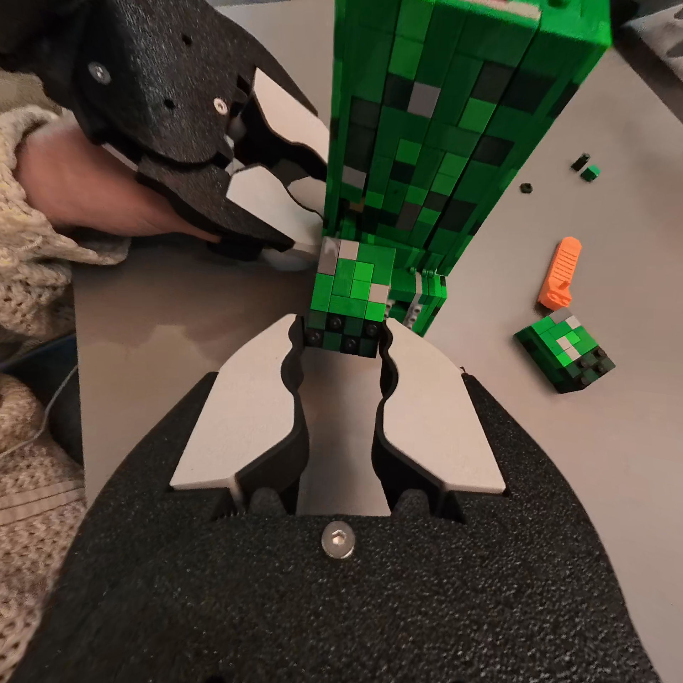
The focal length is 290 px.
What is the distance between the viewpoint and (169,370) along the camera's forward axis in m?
0.18

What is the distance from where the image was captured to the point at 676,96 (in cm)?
30.8

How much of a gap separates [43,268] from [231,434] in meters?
0.18

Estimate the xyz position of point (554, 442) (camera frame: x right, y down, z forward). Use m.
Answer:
(0.135, 0.064, 0.181)

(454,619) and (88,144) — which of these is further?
(88,144)

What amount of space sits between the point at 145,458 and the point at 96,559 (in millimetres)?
20

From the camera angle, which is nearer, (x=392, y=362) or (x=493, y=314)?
(x=392, y=362)

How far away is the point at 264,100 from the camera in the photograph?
14.4 cm

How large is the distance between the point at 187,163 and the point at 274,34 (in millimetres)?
291

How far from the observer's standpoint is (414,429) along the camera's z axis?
74 millimetres

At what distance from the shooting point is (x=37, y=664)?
1.56 inches

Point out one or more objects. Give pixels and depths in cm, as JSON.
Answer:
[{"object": "grey table", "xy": [185, 314], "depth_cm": 18.9}, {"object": "orange brick separator", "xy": [560, 277], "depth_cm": 21.4}, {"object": "cube-shaped leg block", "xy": [351, 292], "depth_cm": 12.2}]

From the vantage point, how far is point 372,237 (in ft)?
0.44

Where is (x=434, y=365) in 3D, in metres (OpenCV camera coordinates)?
(0.031, 0.008, 0.096)

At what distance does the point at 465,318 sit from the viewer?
0.671 ft

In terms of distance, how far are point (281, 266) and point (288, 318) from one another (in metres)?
0.10

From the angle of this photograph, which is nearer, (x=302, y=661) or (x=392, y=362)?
(x=302, y=661)

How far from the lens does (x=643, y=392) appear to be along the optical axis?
19.6 centimetres
